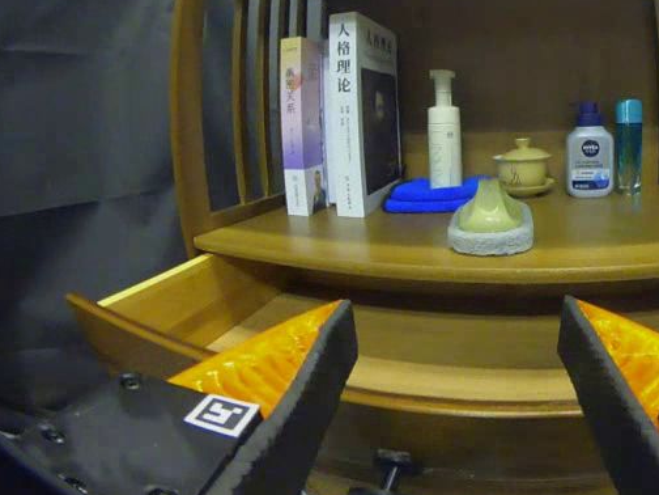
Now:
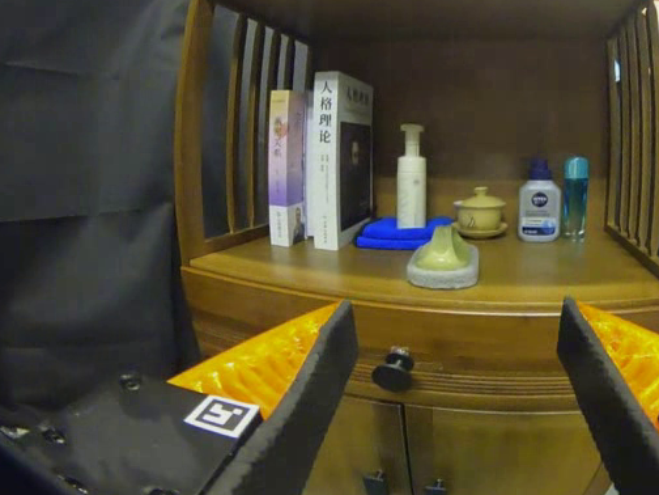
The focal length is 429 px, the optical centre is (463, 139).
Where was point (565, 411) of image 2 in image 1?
hidden
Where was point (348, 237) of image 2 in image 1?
[376, 201]
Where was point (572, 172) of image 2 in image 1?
[624, 116]
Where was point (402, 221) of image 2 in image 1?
[435, 181]
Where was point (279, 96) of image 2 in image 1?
[290, 44]
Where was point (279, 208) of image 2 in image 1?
[295, 172]
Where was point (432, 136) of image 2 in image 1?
[464, 87]
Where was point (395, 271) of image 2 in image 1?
[432, 237]
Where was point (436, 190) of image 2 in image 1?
[472, 144]
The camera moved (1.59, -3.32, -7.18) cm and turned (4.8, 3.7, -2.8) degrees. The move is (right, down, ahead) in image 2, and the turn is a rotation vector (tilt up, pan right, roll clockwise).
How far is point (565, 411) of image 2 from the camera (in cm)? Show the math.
Match in image 1: hidden, so can't triangulate
Estimated depth ≈ 33.8 cm
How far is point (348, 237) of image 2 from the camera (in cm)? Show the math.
Match in image 1: (376, 201)
Lens distortion: too large to triangulate
Estimated depth ≈ 57.6 cm
